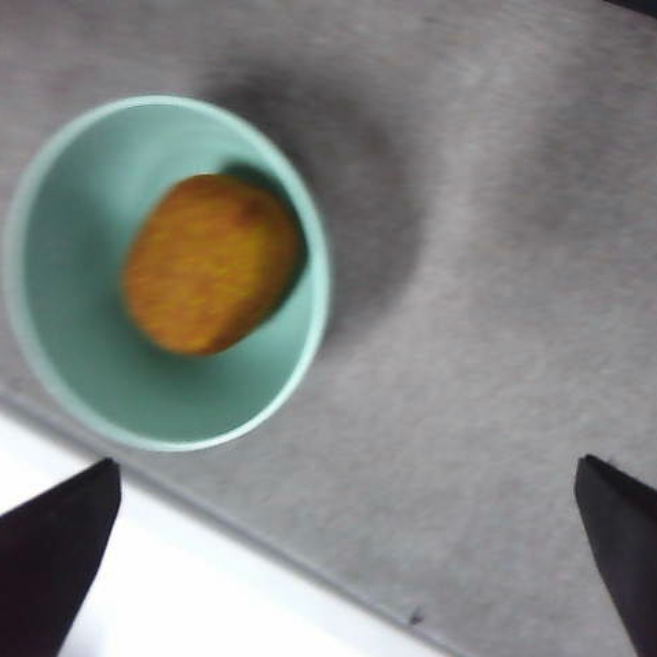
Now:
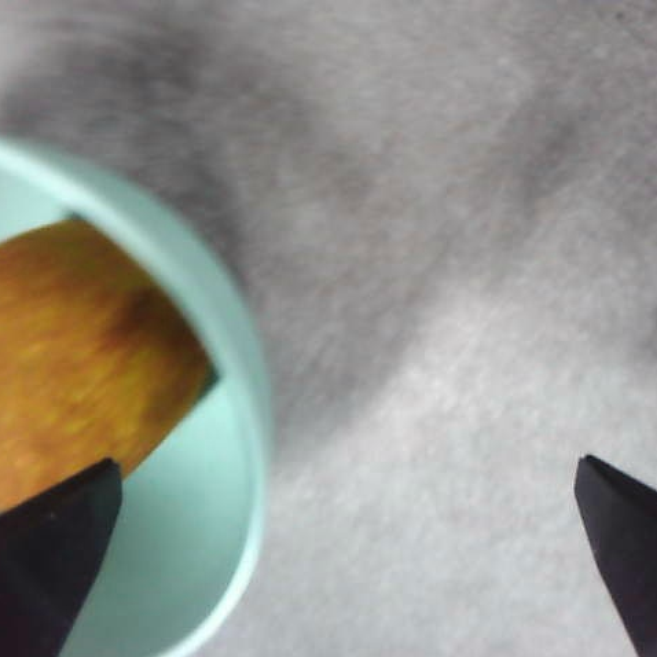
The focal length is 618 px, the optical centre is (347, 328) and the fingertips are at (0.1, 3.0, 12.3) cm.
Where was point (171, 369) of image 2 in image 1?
[275, 242]
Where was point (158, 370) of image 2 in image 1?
[268, 240]
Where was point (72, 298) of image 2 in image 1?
[221, 198]
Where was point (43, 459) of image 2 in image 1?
[200, 295]
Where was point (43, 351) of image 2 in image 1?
[204, 226]
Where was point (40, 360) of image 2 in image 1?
[202, 232]
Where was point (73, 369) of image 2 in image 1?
[220, 236]
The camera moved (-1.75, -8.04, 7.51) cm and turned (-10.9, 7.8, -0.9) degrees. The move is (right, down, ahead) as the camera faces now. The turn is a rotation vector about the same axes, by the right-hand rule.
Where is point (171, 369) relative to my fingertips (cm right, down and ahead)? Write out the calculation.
Match in image 1: (275, 242)
Lens distortion: small
Without the rotation = (275, 242) rotated by (10.9, -7.8, 0.9) degrees = (184, 111)
Shift in y = 111 - 369 = -258 px
Pixels from centre = 111 - 328 = -217 px
Depth = (focal length * move down - pixels from centre * move ahead) / shift = (618 * (-8.04) - (-217) * 7.51) / (-258) = (-4968.72 - (-1629.67)) / (-258) = -3339.05 / (-258) = 12.9 cm
Right of the camera = (x - centre x) * depth / focal length = (171 - 347) * 12.9 / 618 = -3.7 cm
Down from the camera = (y - centre y) * depth / focal length = (369 - 328) * 12.9 / 618 = 0.9 cm
Offset = (right, down, depth) - fingertips = (-3.7, 0.9, 12.9) - (0.1, 3.0, 12.3) = (-3.8, -2.1, 0.6) cm
If I closed now, would that point be between the fingertips? maybe
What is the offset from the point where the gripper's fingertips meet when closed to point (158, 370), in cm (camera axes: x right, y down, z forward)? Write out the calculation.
Match in image 1: (268, 240)
Lens distortion: small
Without the rotation = (268, 240) rotated by (10.9, -7.8, 0.9) degrees = (177, 109)
Shift in y = 109 - 370 = -261 px
Pixels from centre = 109 - 328 = -219 px
Depth = (focal length * move down - pixels from centre * move ahead) / shift = (618 * (-8.04) - (-219) * 7.51) / (-261) = (-4968.72 - (-1644.69)) / (-261) = -3324.03 / (-261) = 12.7 cm
Right of the camera = (x - centre x) * depth / focal length = (158 - 347) * 12.7 / 618 = -3.9 cm
Down from the camera = (y - centre y) * depth / focal length = (370 - 328) * 12.7 / 618 = 0.9 cm
Offset = (right, down, depth) - fingertips = (-3.9, 0.9, 12.7) - (0.1, 3.0, 12.3) = (-4.0, -2.1, 0.4) cm
If I closed now, would that point be between the fingertips? maybe
